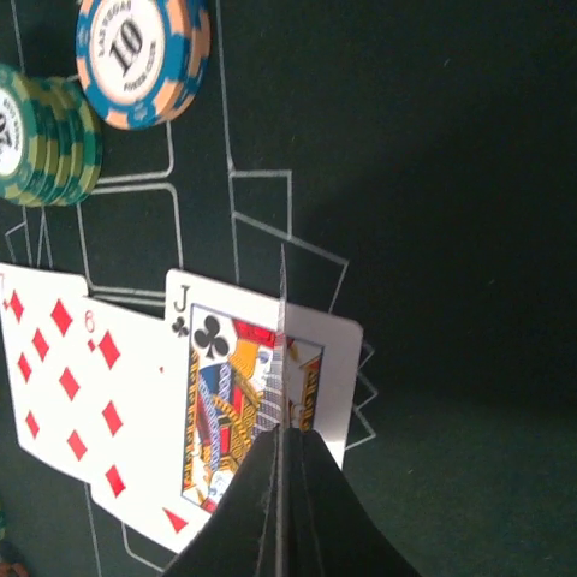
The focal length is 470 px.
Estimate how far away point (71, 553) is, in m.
0.209
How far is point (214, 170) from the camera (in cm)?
12.5
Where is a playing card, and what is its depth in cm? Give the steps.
Location: (134, 421)
Edges: (109, 304), (156, 541)
Apparent span = √((156 - 109)² + (541 - 304)²) = 242 px
Actual span ≈ 8.8 cm
Distance = focal length × actual span / apparent span = 470 × 8.8 / 242 = 17.1 cm
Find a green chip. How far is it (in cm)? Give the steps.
Location: (6, 123)
Edges: (4, 63), (9, 199)
Apparent span = √((9 - 4)² + (199 - 63)²) = 136 px
Actual span ≈ 4.0 cm
Distance = focal length × actual span / apparent span = 470 × 4.0 / 136 = 13.8 cm
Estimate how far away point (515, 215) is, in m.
0.089
